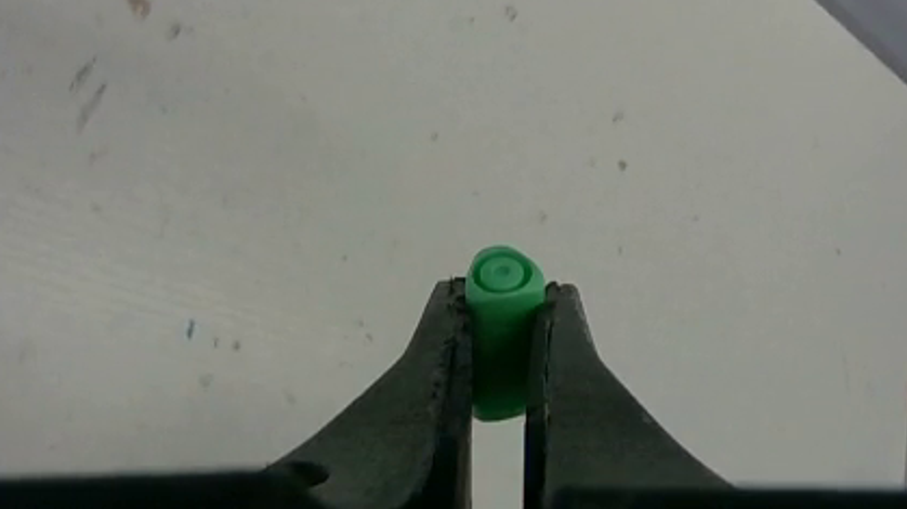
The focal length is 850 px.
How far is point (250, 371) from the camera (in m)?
0.31
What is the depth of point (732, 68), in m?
0.57
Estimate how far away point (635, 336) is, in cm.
46.5
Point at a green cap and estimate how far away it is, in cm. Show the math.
Location: (505, 284)
Opposite edges: (505, 248), (505, 419)
Size in the image = 419 - 248 = 171 px
Actual size ≈ 2.6 cm
Distance = focal length · actual size / size in the image = 850 · 2.6 / 171 = 12.9 cm
